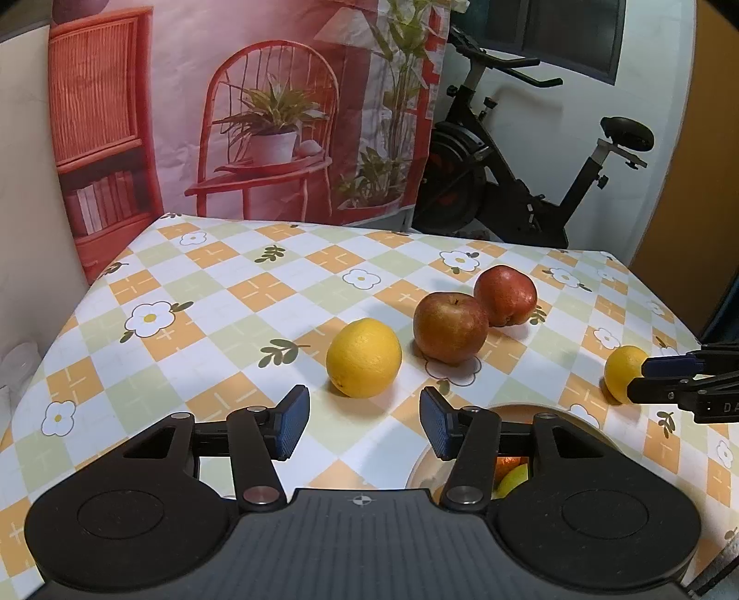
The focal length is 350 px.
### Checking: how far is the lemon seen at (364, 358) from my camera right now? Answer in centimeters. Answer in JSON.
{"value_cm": 23.7}

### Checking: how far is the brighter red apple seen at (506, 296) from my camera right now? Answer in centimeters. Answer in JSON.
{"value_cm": 32.7}

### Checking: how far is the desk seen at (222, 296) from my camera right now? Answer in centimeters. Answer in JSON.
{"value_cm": 34.6}

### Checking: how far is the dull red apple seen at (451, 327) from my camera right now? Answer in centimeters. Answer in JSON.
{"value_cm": 27.3}

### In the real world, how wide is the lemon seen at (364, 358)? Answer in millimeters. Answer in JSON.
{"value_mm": 53}

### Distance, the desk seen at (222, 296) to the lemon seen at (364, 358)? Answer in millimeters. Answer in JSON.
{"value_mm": 192}

